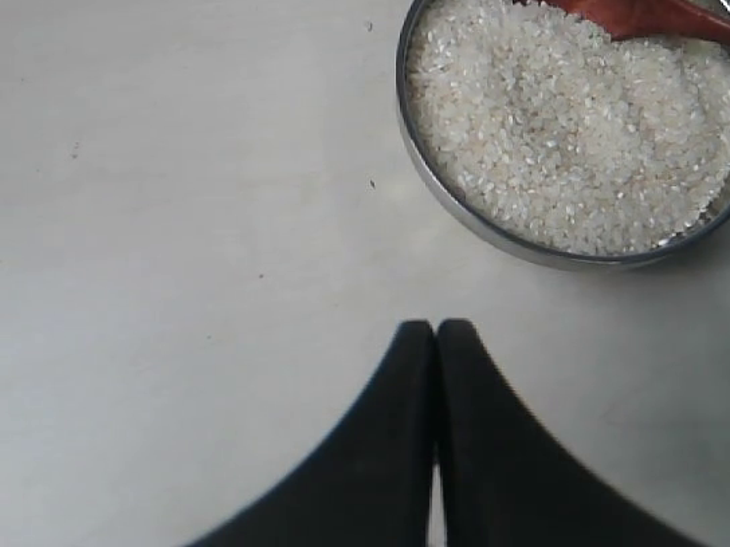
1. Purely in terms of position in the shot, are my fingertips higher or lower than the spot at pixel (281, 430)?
Higher.
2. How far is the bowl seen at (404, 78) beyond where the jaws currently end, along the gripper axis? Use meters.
~0.131 m.
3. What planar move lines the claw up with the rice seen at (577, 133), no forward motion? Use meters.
0.054 m to the right; 0.008 m up.
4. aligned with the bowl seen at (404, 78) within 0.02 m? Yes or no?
No.
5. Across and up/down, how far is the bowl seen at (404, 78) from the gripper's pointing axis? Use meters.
0.010 m to the left; 0.029 m up.
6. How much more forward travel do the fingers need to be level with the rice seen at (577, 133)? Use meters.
~0.135 m.
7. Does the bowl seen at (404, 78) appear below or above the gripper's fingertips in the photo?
Above.
